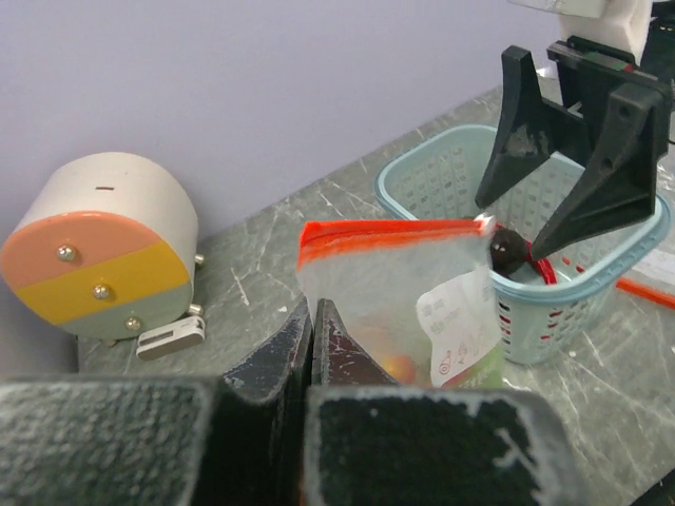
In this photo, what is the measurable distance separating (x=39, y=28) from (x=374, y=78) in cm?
53.6

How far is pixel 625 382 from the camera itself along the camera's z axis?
1.472ft

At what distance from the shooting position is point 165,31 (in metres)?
0.597

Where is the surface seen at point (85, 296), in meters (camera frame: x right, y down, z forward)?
(-0.354, 0.058, 0.578)

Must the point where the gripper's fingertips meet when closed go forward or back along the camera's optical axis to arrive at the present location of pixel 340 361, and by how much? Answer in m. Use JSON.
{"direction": "back", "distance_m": 0.052}

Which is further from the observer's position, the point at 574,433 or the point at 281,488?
the point at 574,433

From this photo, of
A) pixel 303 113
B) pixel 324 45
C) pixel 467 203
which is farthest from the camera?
pixel 303 113

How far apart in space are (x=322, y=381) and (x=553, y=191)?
513mm

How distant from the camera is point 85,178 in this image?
1.854ft

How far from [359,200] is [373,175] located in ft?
0.263

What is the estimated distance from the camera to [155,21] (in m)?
0.585

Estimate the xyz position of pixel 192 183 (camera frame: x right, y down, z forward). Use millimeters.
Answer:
(-262, -131, 751)

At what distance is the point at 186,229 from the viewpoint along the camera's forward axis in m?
0.640

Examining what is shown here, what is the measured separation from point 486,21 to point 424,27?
0.159 meters

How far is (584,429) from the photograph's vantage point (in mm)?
427

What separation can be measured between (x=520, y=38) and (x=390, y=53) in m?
0.343

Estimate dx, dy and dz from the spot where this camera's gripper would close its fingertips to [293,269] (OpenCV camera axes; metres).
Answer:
(-0.074, 0.004, 0.553)

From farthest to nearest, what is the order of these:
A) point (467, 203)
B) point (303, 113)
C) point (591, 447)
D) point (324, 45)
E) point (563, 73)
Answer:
point (303, 113) > point (324, 45) > point (467, 203) > point (591, 447) > point (563, 73)

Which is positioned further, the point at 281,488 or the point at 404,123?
the point at 404,123

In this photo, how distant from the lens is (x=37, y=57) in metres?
0.547

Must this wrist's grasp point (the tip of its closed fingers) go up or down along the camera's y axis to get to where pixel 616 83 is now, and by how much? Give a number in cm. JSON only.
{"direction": "up", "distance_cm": 11.6}

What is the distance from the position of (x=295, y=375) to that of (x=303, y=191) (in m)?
0.784

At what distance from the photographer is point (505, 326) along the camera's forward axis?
1.390ft

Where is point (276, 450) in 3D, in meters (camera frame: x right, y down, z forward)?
(-0.009, 0.028, 0.059)

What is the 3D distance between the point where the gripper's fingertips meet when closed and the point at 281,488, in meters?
0.085

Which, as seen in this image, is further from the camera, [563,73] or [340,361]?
[563,73]

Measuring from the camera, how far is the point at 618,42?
0.230 m
